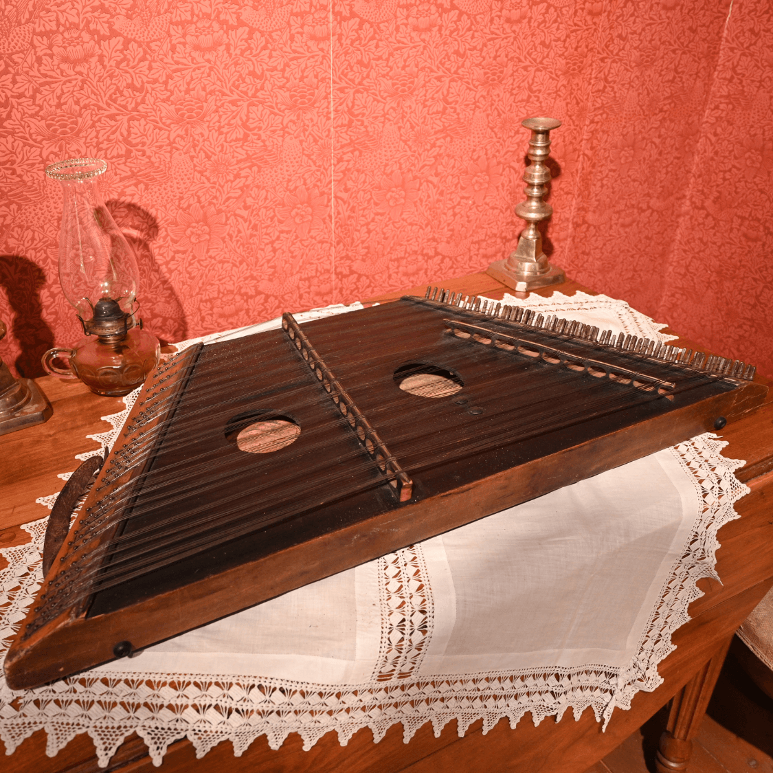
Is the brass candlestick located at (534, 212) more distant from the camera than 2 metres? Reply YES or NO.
NO
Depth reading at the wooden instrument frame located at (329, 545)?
0.95 metres.
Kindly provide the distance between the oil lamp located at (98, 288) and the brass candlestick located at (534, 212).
Straight line: 0.72 metres.
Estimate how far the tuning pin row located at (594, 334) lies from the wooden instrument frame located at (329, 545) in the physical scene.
It comes to 0.47 metres.
